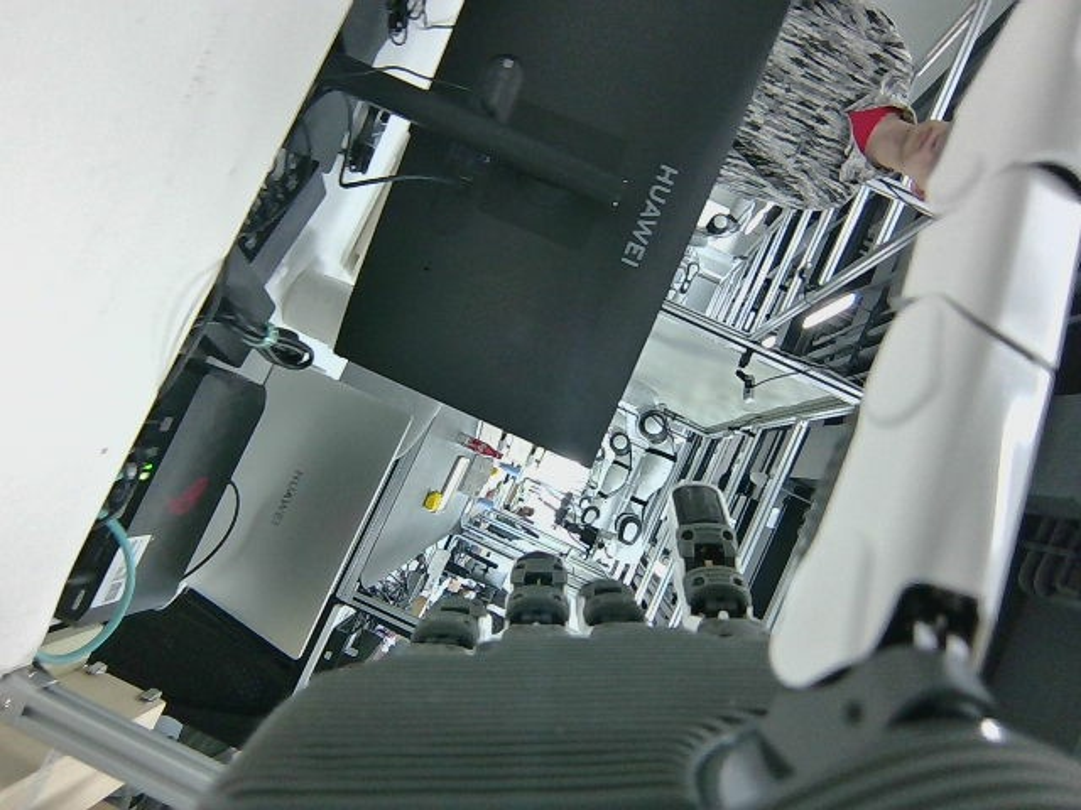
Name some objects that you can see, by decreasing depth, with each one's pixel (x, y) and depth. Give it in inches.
silver Huawei laptop: [309, 476]; 37.4 in
black Huawei monitor: [522, 294]; 32.3 in
teal cable: [51, 658]; 25.0 in

